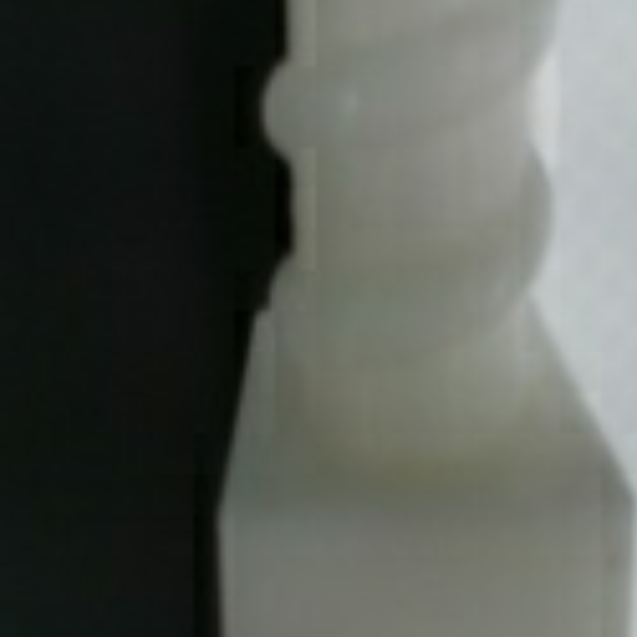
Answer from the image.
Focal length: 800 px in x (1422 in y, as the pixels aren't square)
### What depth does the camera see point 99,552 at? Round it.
7 inches, roughly.

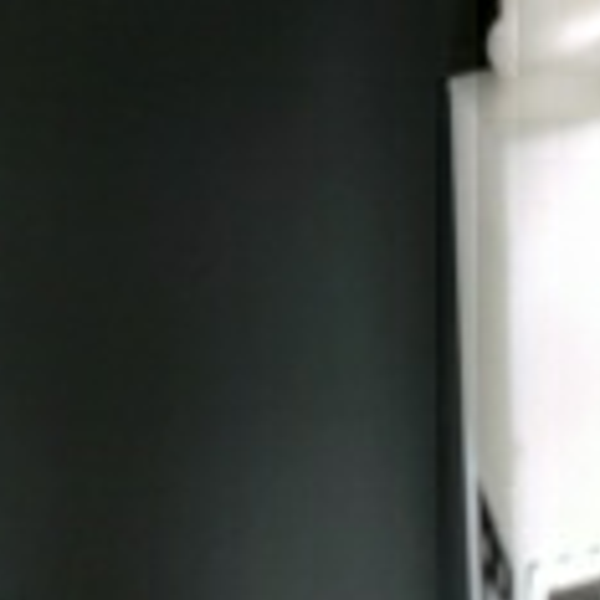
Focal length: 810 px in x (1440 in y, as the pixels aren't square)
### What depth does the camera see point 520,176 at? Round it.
4 inches, roughly.

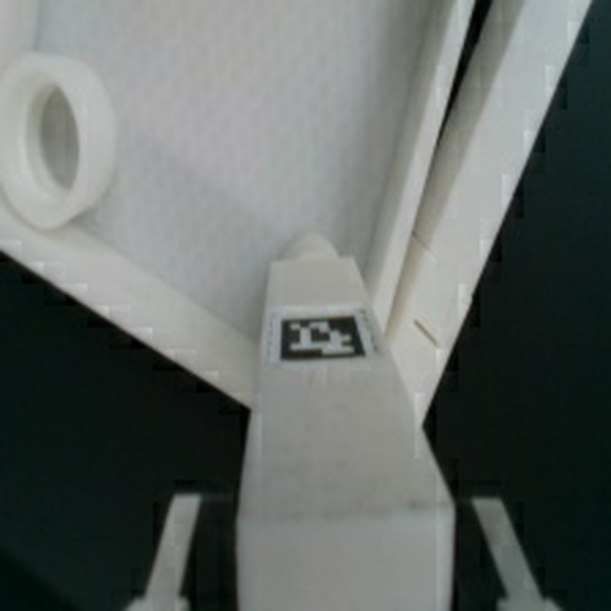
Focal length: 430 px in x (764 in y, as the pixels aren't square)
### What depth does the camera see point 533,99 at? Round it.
6 inches, roughly.

